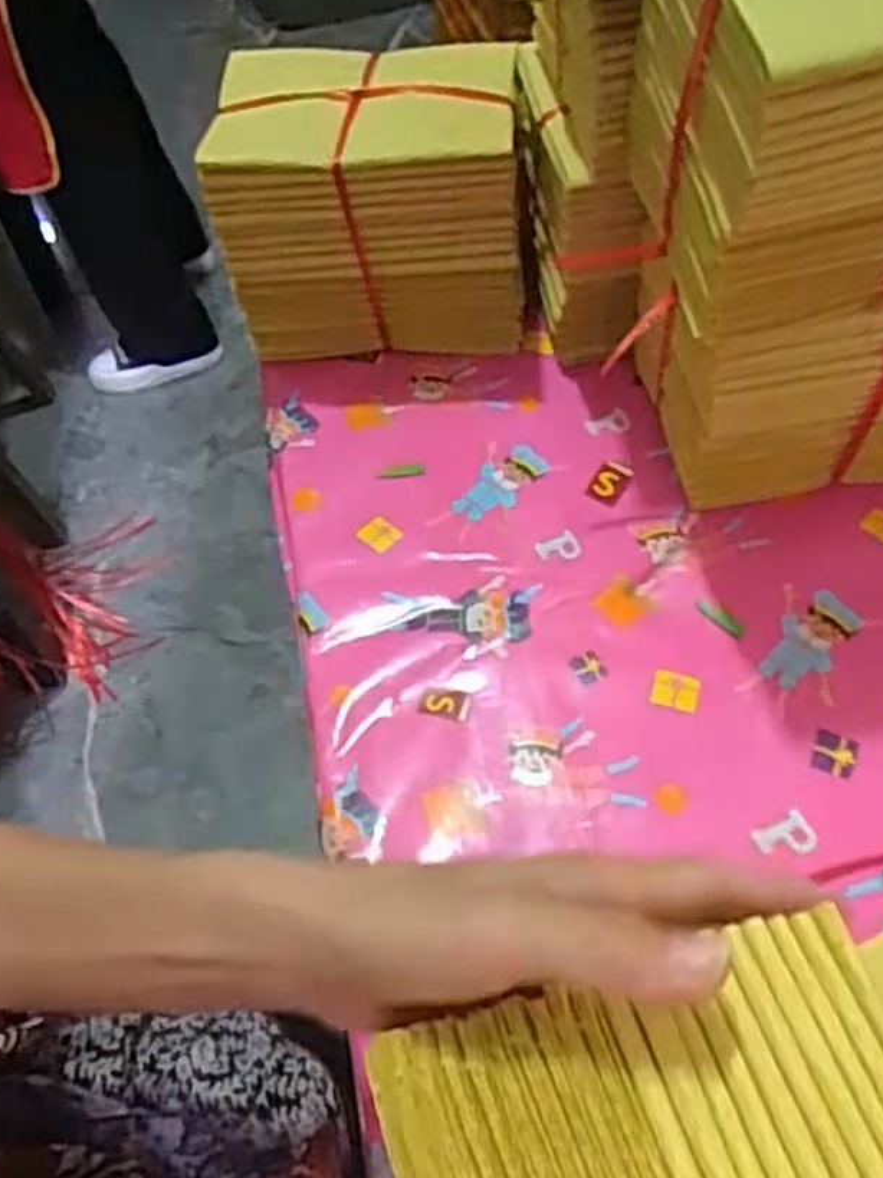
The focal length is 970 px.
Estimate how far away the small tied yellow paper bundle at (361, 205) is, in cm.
57.3
